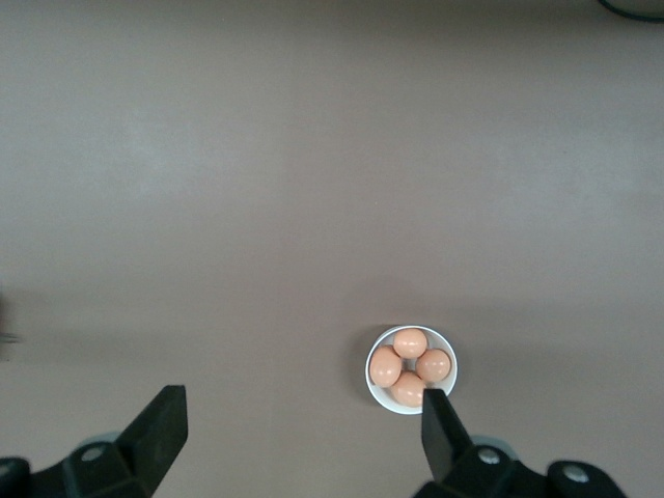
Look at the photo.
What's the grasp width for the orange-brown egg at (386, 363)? approx. 4.0 centimeters
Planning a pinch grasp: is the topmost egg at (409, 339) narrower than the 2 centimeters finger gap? no
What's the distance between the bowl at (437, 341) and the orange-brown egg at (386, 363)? approx. 7.6 centimeters
